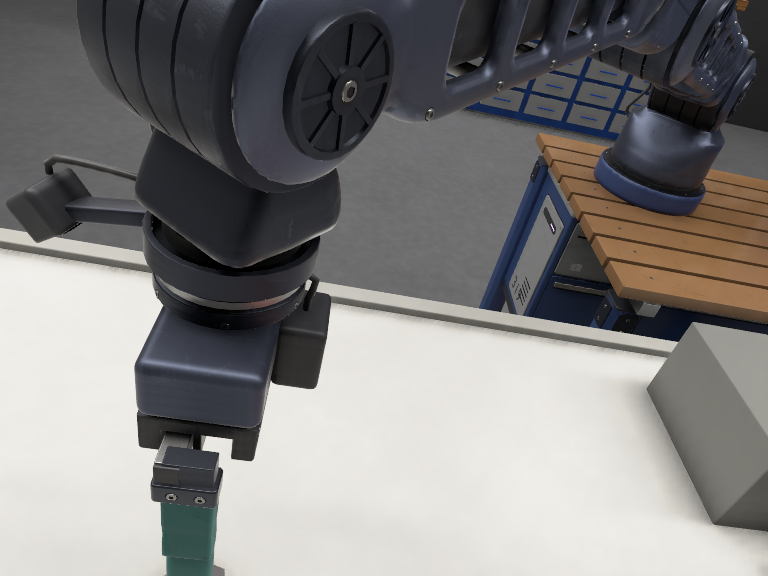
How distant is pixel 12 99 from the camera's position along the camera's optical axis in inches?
105.20

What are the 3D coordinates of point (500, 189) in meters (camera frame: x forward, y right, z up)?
(3.024, 0.607, 0.513)

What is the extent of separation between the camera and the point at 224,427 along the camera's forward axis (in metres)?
0.227

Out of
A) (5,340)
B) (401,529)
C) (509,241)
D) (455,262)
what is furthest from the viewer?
(455,262)

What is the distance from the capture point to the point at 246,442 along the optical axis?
232 millimetres

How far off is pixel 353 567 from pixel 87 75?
10.861 feet

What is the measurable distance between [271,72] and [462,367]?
1.797 feet

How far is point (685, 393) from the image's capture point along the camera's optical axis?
634 millimetres

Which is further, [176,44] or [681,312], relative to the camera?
[681,312]

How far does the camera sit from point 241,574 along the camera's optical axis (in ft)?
1.424

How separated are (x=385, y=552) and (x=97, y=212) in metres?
0.358

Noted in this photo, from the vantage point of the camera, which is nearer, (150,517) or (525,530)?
(150,517)

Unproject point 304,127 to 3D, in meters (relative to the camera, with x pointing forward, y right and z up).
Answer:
(0.171, -0.023, 0.047)

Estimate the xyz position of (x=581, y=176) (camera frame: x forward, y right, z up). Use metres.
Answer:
(1.109, 0.377, 0.213)

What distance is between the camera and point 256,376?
8.43 inches

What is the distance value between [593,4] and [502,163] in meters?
3.079

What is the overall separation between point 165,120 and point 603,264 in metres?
0.812

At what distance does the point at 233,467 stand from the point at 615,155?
0.897 m

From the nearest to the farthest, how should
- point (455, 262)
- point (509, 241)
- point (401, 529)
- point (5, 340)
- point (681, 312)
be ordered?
point (401, 529)
point (5, 340)
point (681, 312)
point (509, 241)
point (455, 262)

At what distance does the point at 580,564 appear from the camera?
1.641ft

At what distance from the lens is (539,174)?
1264 millimetres

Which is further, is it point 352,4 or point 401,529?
point 401,529

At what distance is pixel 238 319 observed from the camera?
0.741 ft
